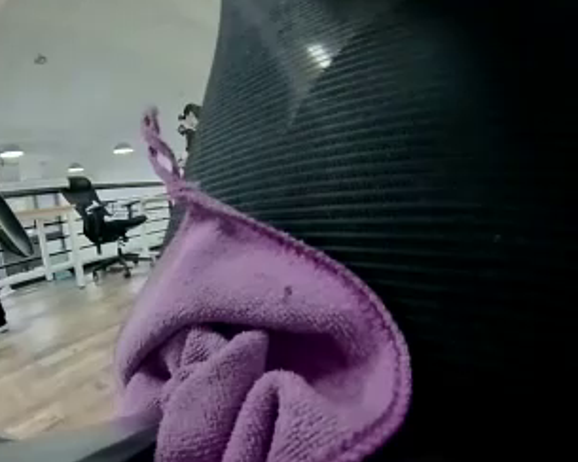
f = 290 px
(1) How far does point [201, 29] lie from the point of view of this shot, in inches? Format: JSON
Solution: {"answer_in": 141.7}
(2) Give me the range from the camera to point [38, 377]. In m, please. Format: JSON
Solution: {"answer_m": 0.847}
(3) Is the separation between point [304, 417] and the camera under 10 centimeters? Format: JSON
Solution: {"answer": true}
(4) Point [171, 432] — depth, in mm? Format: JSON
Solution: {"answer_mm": 60}
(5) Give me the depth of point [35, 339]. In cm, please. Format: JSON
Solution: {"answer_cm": 116.8}
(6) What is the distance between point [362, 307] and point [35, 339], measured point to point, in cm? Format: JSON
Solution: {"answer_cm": 194.1}
